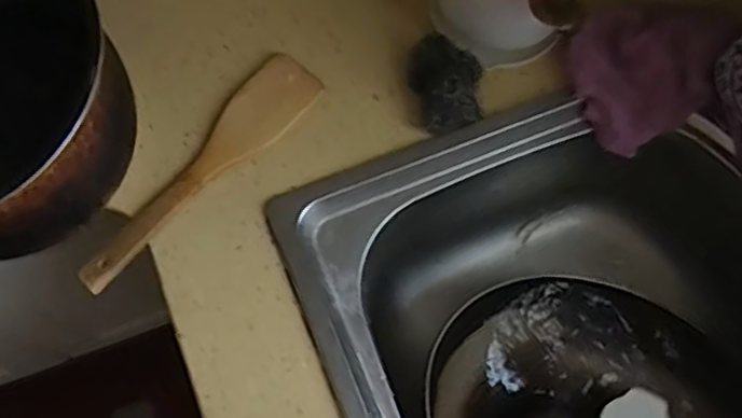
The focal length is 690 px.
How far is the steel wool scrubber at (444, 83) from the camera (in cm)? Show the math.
Opposite edges: (436, 31), (436, 135)
Physical size ≈ 8.6 cm
Size in the image = 135 − 31 = 104 px
Distance = focal length × physical size ÷ size in the image = 690 × 8.6 ÷ 104 = 57.1 cm
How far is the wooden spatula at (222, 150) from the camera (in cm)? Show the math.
Opposite edges: (84, 286), (303, 67)
Physical size ≈ 25.0 cm
Size in the image = √((303 − 84)² + (286 − 67)²) = 310 px
Distance = focal length × physical size ÷ size in the image = 690 × 25.0 ÷ 310 = 55.6 cm
